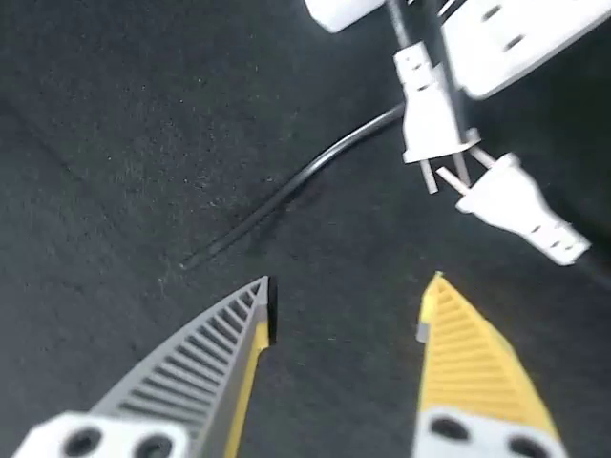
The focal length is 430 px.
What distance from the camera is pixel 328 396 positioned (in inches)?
7.90

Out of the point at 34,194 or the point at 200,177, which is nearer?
the point at 200,177

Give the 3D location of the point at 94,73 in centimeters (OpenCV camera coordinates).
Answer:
(-11.4, -8.5, 24.7)

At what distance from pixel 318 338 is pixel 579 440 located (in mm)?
106

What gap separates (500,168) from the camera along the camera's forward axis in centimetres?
14.9

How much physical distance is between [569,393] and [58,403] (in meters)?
0.292

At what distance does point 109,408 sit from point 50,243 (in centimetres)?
23.2

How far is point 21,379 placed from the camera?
11.92 inches

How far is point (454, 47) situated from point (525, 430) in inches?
4.63

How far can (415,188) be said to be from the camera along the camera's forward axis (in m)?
0.174

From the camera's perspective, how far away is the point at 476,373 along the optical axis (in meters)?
0.090

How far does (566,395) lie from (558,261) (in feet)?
0.163

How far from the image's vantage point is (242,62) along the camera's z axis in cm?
20.2

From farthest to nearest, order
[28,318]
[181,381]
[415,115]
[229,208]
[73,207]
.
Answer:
[28,318], [73,207], [229,208], [415,115], [181,381]

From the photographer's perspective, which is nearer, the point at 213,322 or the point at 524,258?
the point at 213,322

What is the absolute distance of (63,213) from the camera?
268mm

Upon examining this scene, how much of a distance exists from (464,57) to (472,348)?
0.313 ft

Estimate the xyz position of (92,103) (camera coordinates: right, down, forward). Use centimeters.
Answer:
(-11.6, -6.9, 25.0)

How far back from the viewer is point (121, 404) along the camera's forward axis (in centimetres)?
8.0

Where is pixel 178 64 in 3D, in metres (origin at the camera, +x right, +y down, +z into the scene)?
(-0.059, -0.080, 0.220)

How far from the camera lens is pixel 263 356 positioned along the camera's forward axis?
213 millimetres

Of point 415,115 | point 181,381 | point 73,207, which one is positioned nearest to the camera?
point 181,381

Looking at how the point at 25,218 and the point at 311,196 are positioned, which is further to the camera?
the point at 25,218
